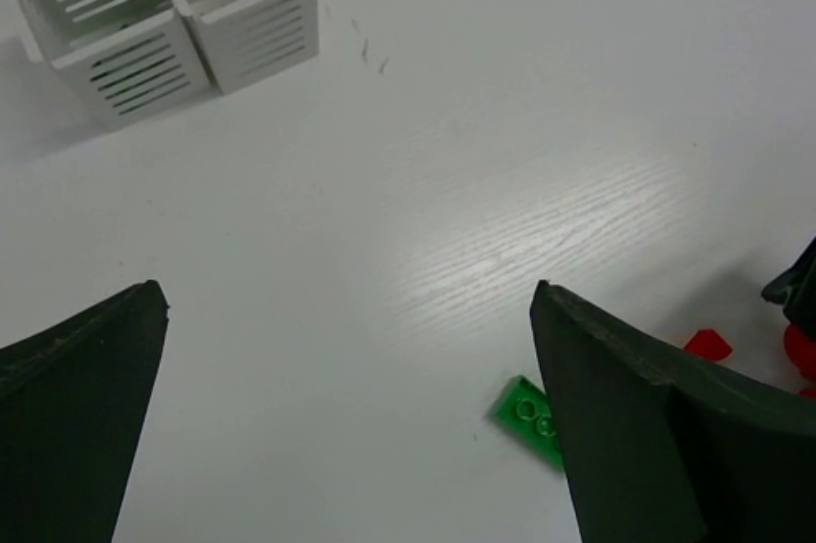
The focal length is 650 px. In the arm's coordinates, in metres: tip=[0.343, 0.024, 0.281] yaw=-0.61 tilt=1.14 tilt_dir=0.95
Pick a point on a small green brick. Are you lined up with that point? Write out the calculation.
Small green brick: pixel (523, 408)
Spot straight below the gripper: (350, 366)
Gap right in the picture ~ 0.111 m
Gap up in the picture ~ -0.028 m
Picture right, in the arm's axes = (cos(yaw), sin(yaw)) = (cos(-0.61), sin(-0.61)) = (0.820, -0.573)
Picture up, in the arm's axes = (-sin(yaw), cos(yaw)) = (0.573, 0.820)
Move = gap right * picture right + gap up * picture up = 0.111 * (0.820, -0.573) + (-0.028) * (0.573, 0.820) = (0.075, -0.087) m
New position = tip + move = (0.343, 0.024) + (0.075, -0.087) = (0.418, -0.063) m
Length of the move = sqrt(0.075**2 + (-0.087)**2) = 0.115 m
Lined up (within 0.02 m)? 0.115 >= 0.02, so no
